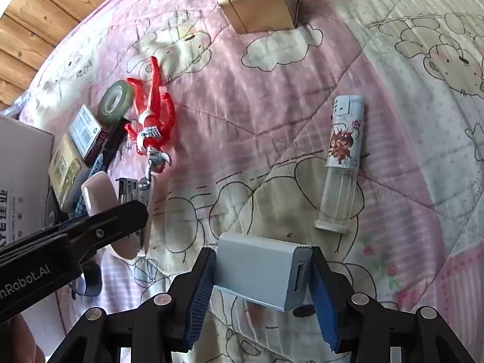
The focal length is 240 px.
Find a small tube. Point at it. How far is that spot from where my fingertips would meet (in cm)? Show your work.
Where the fingertips would meet: at (260, 257), depth ≈ 12.9 cm
Small tube: at (349, 129), depth ≈ 12.7 cm
Forward = object depth - fingertip depth = 12.7 - 12.9 = -0.2 cm
Right of the fingertips ≈ 5.1 cm
Down from the fingertips ≈ -7.2 cm
Total distance = √(forward² + right² + down²) = √((-0.2)² + 5.1² + (-7.2)²) = 8.8 cm
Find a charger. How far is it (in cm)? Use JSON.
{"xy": [264, 271], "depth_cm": 9.9}
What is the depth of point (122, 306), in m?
0.163
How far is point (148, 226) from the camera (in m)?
0.152
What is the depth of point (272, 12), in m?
0.145
